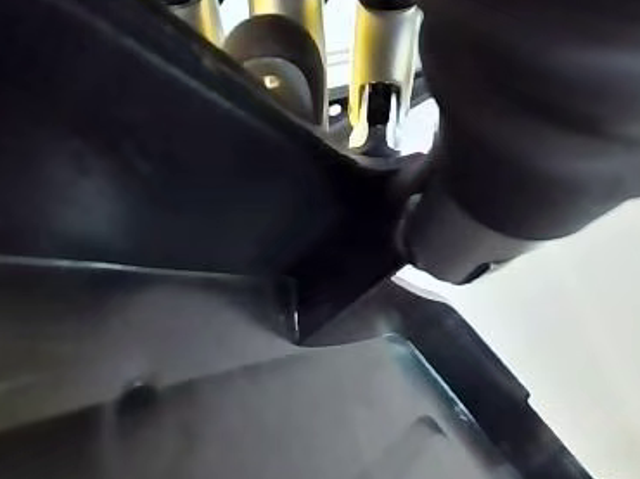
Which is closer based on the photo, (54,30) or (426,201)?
(54,30)

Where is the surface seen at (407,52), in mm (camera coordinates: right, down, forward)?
(23, -49, 141)

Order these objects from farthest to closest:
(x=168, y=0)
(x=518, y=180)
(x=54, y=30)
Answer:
(x=168, y=0) → (x=518, y=180) → (x=54, y=30)

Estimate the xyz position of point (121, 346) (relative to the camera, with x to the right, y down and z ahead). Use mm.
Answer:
(-29, 16, 79)

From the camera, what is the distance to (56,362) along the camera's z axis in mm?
69

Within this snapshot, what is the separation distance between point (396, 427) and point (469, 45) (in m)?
0.099

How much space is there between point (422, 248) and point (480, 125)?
3.5cm

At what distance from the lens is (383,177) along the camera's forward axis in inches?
4.43

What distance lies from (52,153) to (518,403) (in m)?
0.161

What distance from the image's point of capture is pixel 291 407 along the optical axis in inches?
4.11

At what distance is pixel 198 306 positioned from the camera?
0.097 m

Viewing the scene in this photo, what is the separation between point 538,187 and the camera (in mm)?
76

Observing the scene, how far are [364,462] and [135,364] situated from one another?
0.190 ft

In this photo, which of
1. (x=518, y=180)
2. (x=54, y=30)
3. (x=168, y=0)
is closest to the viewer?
(x=54, y=30)

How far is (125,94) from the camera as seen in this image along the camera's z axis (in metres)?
0.065

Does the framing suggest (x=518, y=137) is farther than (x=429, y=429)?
No

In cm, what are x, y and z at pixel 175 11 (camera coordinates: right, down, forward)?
(-3.3, -5.2, 12.1)

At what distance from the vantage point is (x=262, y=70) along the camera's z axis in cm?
13.8

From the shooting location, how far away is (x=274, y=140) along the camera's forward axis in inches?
3.36

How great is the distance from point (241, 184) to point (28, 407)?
0.143 feet

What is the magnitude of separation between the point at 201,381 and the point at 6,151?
46 millimetres

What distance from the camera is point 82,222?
2.95 inches

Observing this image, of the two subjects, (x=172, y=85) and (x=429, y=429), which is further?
(x=429, y=429)
